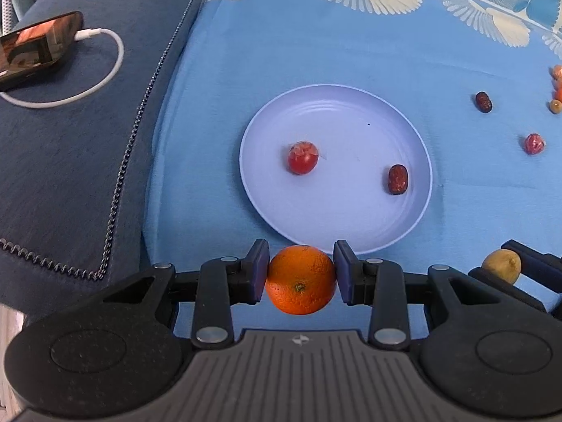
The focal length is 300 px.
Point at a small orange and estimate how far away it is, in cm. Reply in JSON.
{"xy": [301, 282], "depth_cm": 13.2}
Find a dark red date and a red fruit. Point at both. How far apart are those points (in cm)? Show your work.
Dark red date: pixel (398, 177), depth: about 30.8 cm
Red fruit: pixel (303, 153), depth: about 30.1 cm
Offset in the image plane: about 10.3 cm
Depth offset = 30.8 - 30.1 = 0.7 cm
Total distance = sqrt(offset in the image plane^2 + depth offset^2) = sqrt(10.3^2 + 0.7^2) = 10.3 cm
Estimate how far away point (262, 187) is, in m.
0.30
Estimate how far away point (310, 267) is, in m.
0.14
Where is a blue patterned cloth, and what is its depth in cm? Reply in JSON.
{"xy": [281, 23], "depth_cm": 44.7}
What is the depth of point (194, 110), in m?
0.34
